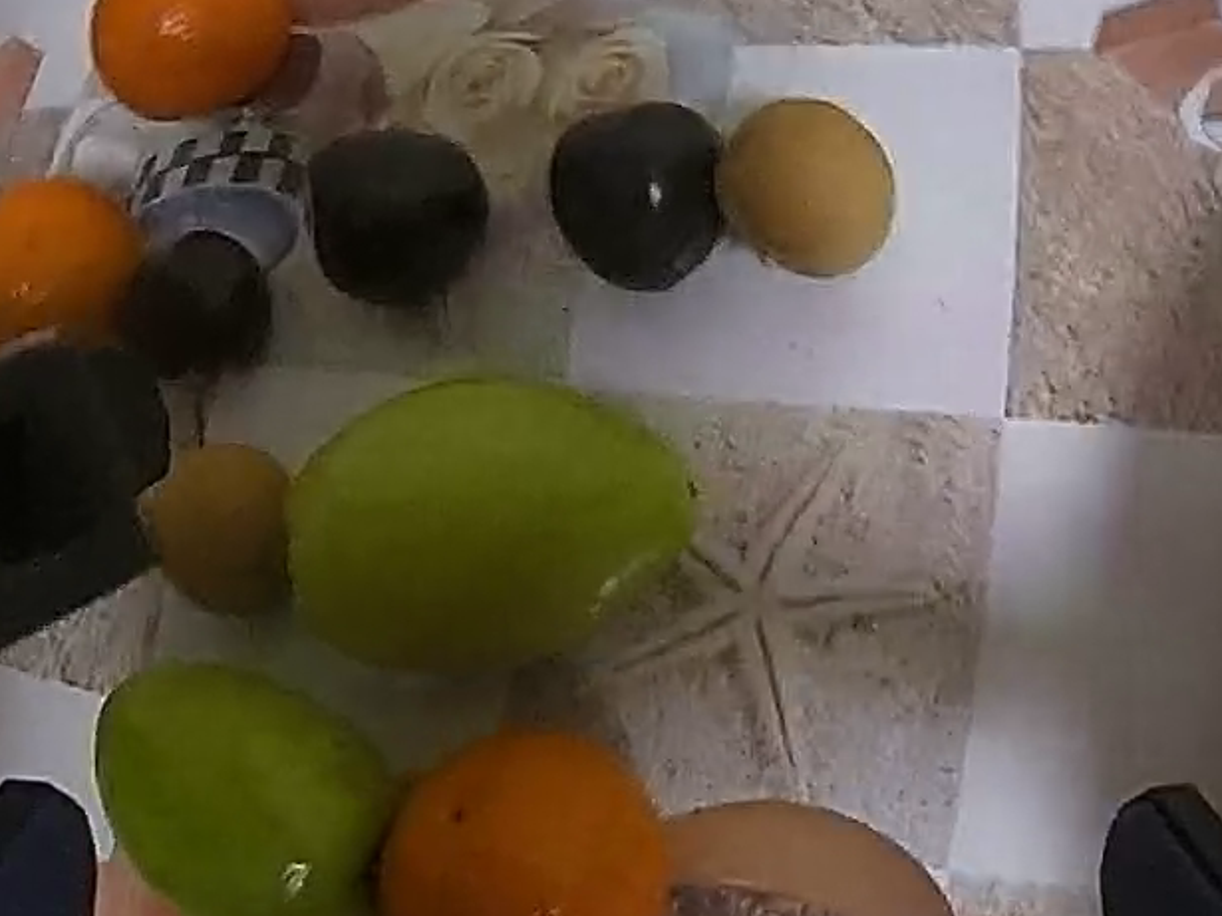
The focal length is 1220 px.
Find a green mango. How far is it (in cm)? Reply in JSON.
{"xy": [477, 521], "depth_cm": 15.0}
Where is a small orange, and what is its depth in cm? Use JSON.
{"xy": [191, 28], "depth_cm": 20.6}
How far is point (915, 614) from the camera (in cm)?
15.8
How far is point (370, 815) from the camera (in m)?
0.150
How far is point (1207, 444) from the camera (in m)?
0.150
